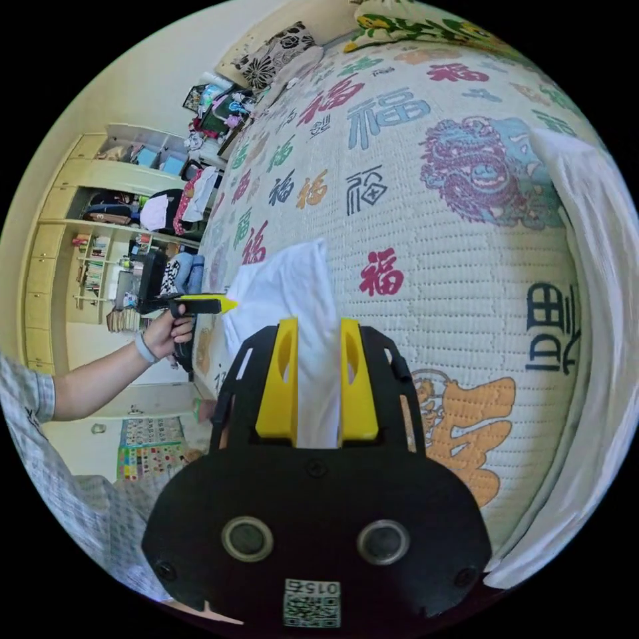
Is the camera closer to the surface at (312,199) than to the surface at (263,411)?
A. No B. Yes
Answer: A
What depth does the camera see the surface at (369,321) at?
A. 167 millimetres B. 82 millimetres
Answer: A
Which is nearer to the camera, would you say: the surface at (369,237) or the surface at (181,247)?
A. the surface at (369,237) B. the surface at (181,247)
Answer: A
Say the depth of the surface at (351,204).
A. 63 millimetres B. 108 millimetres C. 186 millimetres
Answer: C
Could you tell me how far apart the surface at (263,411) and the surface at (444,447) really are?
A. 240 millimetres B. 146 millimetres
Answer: B
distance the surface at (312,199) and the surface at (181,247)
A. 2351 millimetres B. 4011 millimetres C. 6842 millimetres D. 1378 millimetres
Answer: A
